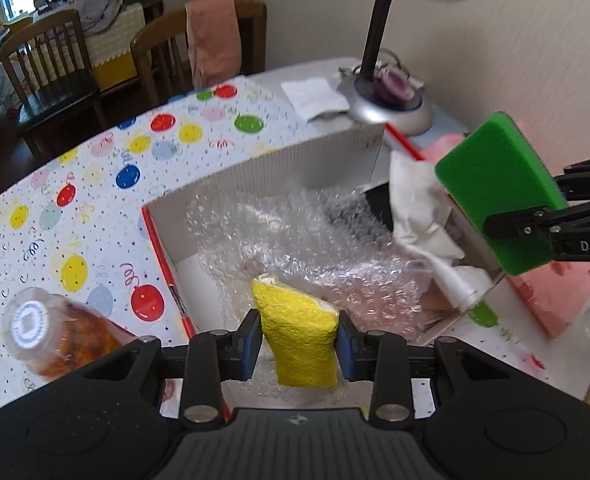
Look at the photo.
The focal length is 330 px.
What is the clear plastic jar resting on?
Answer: The jar is resting on the tablecloth printed with balloons.
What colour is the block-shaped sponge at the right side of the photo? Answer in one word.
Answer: Green
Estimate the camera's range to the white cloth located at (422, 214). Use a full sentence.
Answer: The white cloth located at (422, 214) sits 9.6 inches from the camera.
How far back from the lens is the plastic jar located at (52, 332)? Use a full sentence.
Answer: The camera is separated from the plastic jar located at (52, 332) by 5.3 inches.
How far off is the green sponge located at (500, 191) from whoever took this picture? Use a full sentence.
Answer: The distance between the camera and the green sponge located at (500, 191) comes out to 7.2 inches.
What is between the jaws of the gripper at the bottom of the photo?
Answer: A yellow, foil-like wrapped object
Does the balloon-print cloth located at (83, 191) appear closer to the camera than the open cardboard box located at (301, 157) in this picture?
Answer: no
